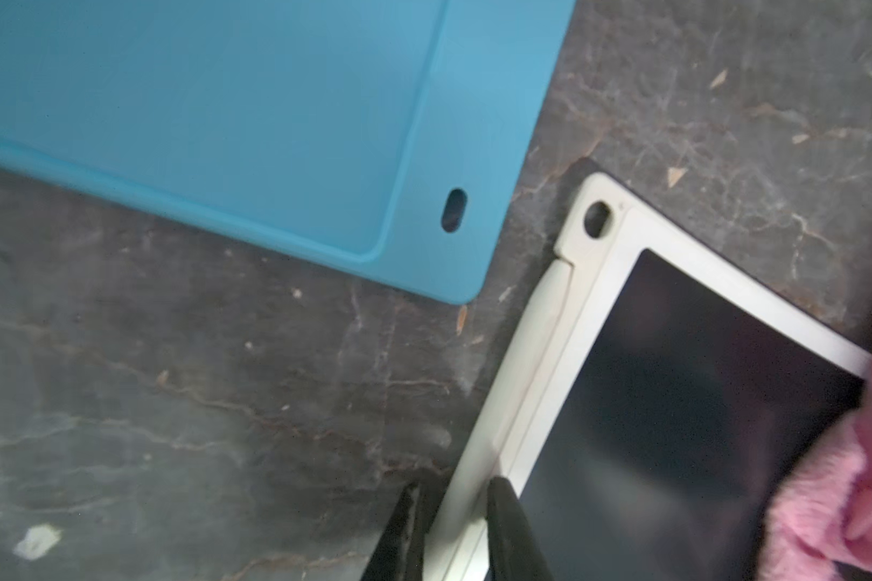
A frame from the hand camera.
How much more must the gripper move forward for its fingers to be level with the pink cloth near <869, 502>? ~1.1 cm
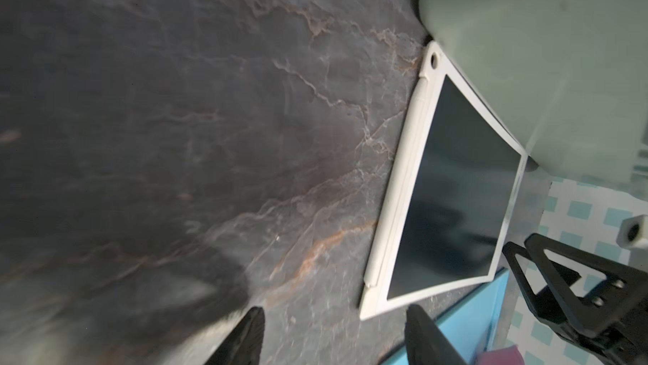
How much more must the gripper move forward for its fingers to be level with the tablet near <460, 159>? ~11.4 cm
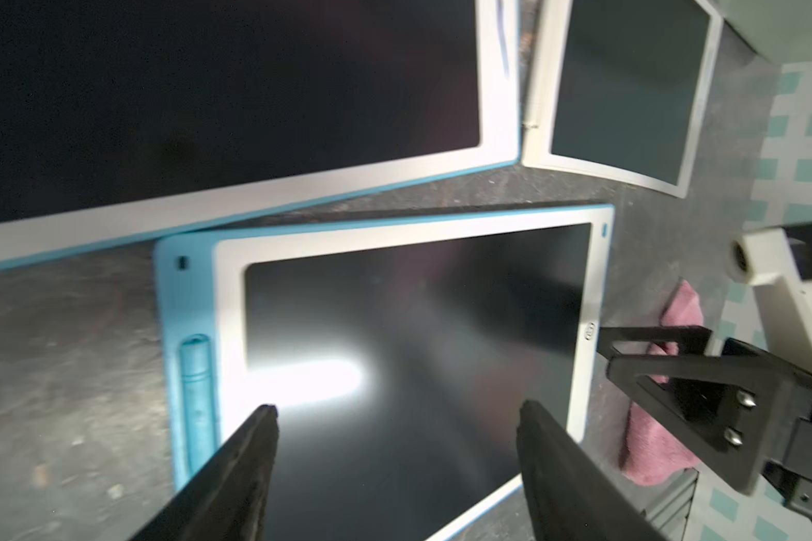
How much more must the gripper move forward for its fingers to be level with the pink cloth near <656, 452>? ~14.5 cm
